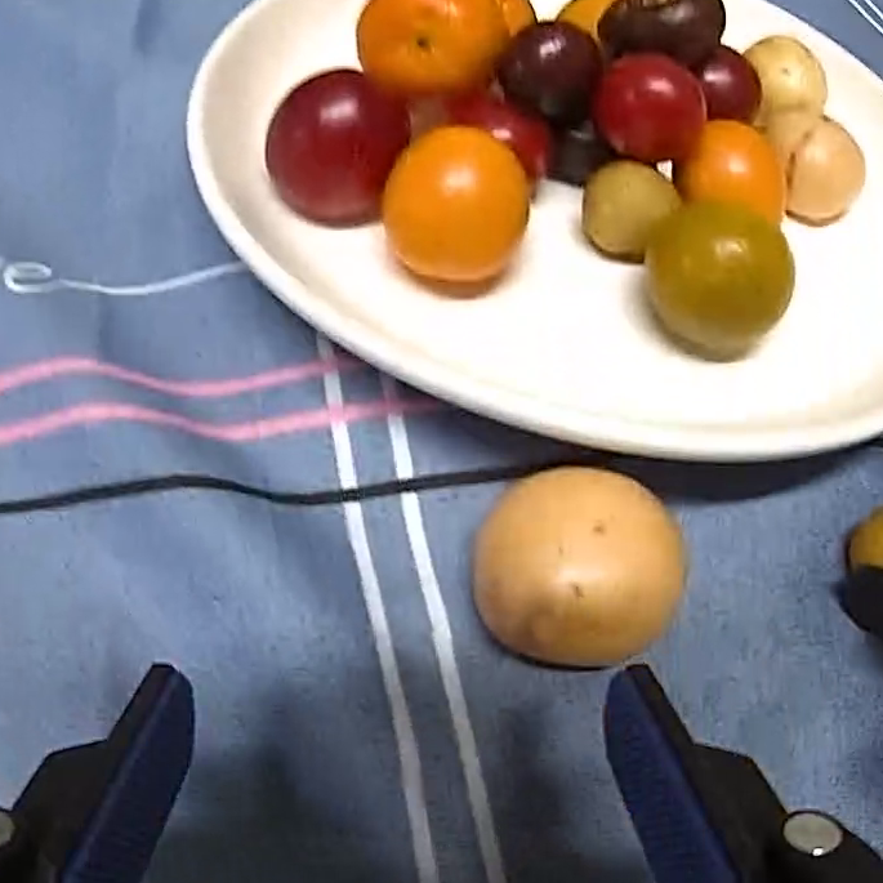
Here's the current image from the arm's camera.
Prompt: Vertically in the frame, which direction is the white plate seen at (848, 377) from the tan round fruit seen at (580, 566): down or up?
a. up
b. down
Response: a

Prompt: Across the image, toward the white plate seen at (848, 377), which way does the tan round fruit seen at (580, 566) need to go? Left or right?
a. left
b. right
Response: b

Prompt: Is the tan round fruit seen at (580, 566) over 2.7 cm across?
a. No
b. Yes
Response: b

